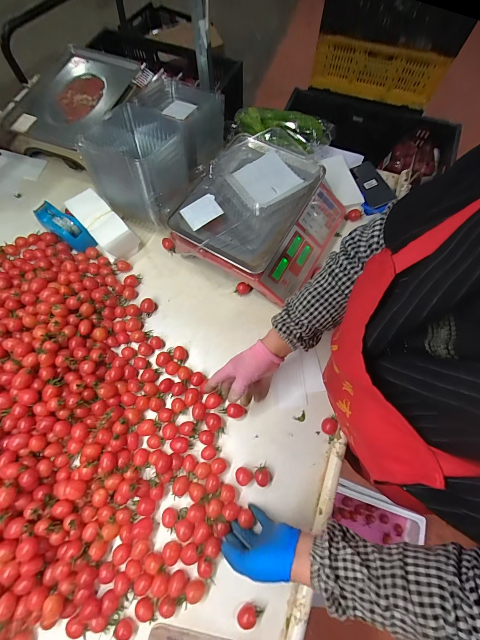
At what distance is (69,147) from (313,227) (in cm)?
65.9

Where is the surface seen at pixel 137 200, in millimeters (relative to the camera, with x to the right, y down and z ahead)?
(-230, -269, 626)

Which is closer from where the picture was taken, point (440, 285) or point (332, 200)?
point (440, 285)

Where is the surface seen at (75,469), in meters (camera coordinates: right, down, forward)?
(-0.315, 0.286, 0.532)

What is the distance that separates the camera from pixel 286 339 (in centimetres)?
46.5

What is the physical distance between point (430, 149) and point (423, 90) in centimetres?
52.8

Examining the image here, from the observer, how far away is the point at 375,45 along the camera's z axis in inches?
45.46

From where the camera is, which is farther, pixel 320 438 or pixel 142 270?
pixel 142 270

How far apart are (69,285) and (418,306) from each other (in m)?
0.68

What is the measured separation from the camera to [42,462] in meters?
0.52

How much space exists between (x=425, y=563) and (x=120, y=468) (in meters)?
0.49

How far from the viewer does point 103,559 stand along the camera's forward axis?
1.615ft

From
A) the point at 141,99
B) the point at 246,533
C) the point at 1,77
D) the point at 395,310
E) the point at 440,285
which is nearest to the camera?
the point at 440,285

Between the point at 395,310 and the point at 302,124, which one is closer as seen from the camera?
the point at 395,310

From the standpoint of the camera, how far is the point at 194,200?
592 millimetres

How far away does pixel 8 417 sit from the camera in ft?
1.71

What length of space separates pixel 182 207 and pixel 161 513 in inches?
23.79

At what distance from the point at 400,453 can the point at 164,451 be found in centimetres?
43.4

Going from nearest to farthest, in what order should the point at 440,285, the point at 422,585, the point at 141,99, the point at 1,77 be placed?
the point at 440,285 → the point at 422,585 → the point at 141,99 → the point at 1,77

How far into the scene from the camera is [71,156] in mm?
748

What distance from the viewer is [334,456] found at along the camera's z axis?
52.1cm

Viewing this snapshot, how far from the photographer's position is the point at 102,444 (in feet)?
1.74

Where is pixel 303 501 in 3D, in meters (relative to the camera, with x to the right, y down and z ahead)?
(0.118, 0.339, 0.519)
